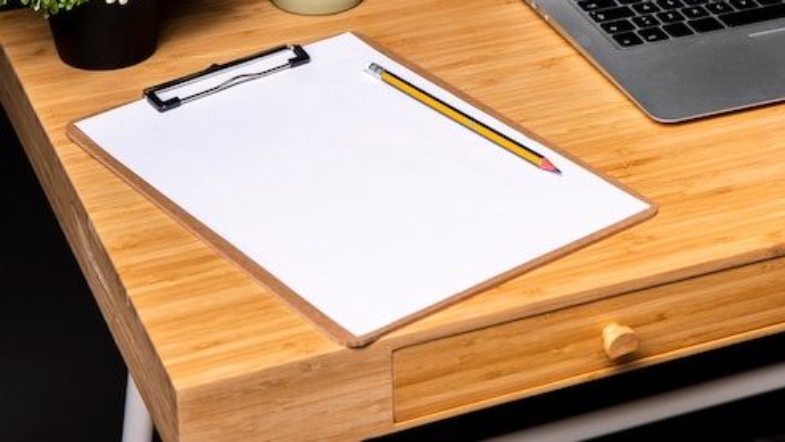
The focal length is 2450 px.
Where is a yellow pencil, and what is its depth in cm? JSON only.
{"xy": [461, 118], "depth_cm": 159.2}
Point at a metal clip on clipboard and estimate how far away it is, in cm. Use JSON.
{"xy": [224, 77], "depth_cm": 164.1}
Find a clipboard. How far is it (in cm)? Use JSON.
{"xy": [353, 185], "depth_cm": 152.8}
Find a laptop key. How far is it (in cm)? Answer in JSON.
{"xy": [781, 10], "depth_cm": 171.7}
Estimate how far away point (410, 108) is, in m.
1.613
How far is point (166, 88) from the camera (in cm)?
161.9
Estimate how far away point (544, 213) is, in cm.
150.4
